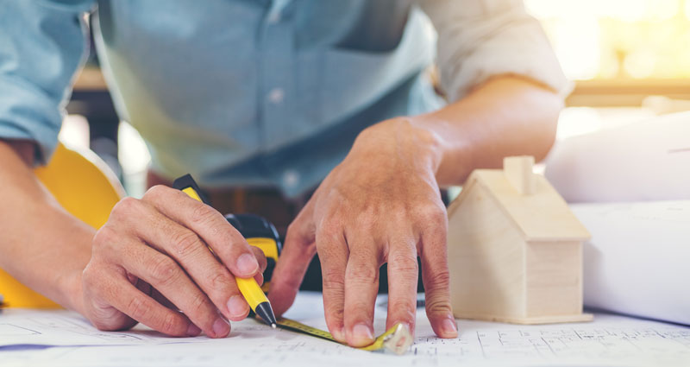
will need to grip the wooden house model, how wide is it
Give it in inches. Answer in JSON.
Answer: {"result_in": 4}
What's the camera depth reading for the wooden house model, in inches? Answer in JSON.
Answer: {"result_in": 23}
